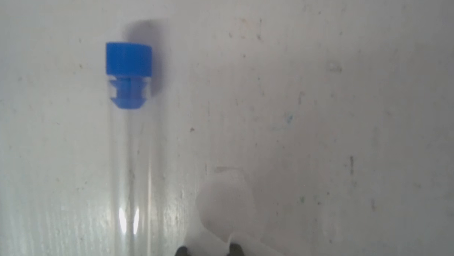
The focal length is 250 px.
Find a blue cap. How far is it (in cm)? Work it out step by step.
Location: (127, 55)
Edges: (106, 59), (151, 59)
Size in pixels = 151 − 106 = 45 px
Actual size ≈ 1.5 cm
Distance = focal length × actual size / size in pixels = 250 × 1.5 / 45 = 8.3 cm
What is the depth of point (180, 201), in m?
0.095
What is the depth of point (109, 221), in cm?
10.2
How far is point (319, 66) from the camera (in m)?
0.082
